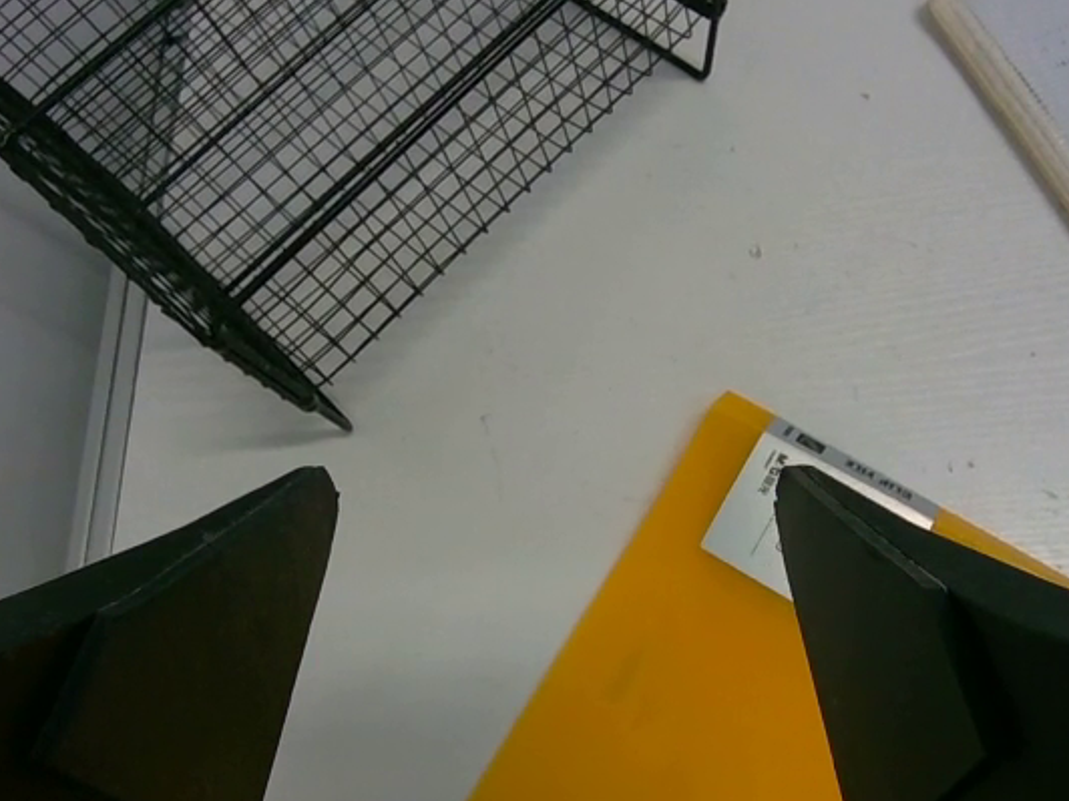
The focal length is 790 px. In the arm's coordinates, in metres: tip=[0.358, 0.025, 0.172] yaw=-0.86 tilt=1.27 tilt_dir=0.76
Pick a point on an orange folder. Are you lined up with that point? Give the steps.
Orange folder: at (668, 741)
Where the gripper would land if it went straight down: (639, 599)
Error right in the image: about 0.010 m
Error up in the image: about -0.052 m
Image right, in the arm's axes = (cos(yaw), sin(yaw)) = (cos(-0.86), sin(-0.86)) = (0.652, -0.758)
Image up, in the arm's axes = (-sin(yaw), cos(yaw)) = (0.758, 0.652)
Move = error right * image right + error up * image up = 0.010 * (0.652, -0.758) + (-0.052) * (0.758, 0.652) = (-0.033, -0.041) m
New position = tip + move = (0.358, 0.025) + (-0.033, -0.041) = (0.325, -0.016) m
Distance to move = sqrt((-0.033)^2 + (-0.041)^2) = 0.053 m
Lined up (within 0.02 m)? 0.053 >= 0.02, so no
